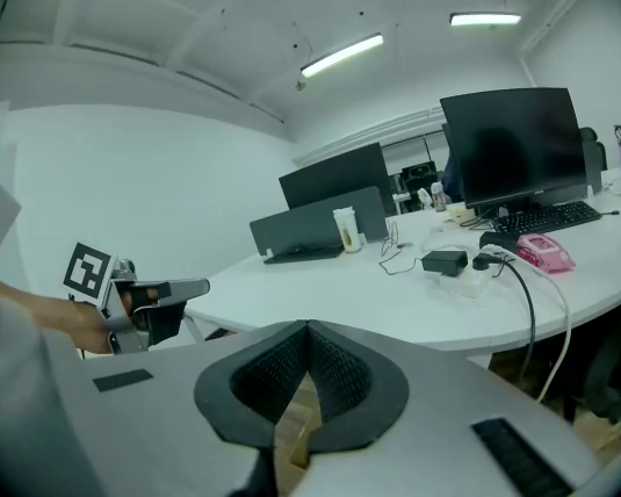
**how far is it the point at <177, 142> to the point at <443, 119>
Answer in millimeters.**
3932mm

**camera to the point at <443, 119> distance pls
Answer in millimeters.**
2081mm

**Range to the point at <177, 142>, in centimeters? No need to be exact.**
136cm

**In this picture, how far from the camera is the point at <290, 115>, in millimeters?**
3104mm

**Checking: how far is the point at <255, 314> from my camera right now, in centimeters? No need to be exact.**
47cm

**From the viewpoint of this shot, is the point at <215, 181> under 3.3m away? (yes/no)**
yes

